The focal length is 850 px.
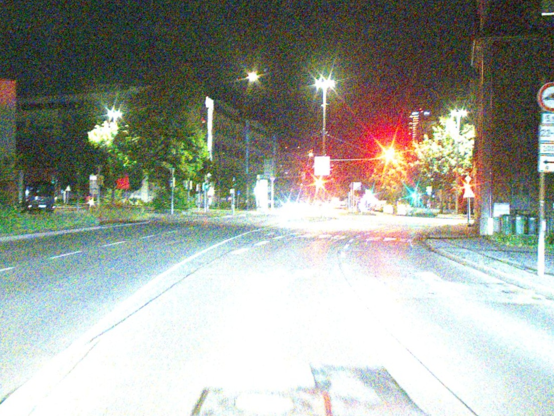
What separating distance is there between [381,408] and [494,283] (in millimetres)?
11788

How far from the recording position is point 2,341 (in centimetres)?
902

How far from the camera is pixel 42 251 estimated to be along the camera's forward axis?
23.9 meters

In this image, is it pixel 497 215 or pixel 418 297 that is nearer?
pixel 418 297

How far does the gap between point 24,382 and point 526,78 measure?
138 ft

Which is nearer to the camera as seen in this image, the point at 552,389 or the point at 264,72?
the point at 552,389

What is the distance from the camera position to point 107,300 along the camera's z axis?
12985 millimetres

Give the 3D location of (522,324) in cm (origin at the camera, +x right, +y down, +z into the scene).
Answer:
(323, 147, 1157)

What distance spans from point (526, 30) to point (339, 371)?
4053cm

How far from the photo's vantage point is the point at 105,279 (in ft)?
53.6

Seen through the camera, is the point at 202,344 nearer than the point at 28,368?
No

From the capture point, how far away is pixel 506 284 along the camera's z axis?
17802 millimetres

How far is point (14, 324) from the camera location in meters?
10.3

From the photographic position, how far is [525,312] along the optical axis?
43.0 feet

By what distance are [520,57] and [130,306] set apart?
123 ft

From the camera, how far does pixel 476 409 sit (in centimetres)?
675

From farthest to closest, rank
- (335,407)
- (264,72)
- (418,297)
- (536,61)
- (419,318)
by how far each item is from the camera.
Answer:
(536,61)
(264,72)
(418,297)
(419,318)
(335,407)

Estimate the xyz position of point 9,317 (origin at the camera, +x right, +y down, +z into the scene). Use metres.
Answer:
(-3.46, 1.35, 10.86)

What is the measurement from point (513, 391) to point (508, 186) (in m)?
39.8

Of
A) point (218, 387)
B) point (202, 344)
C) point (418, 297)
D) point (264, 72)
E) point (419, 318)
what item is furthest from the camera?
point (264, 72)

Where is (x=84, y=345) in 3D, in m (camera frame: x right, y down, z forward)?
(-2.04, 1.39, 8.91)

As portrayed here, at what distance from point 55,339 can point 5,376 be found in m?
1.99

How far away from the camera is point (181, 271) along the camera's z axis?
19.0 m
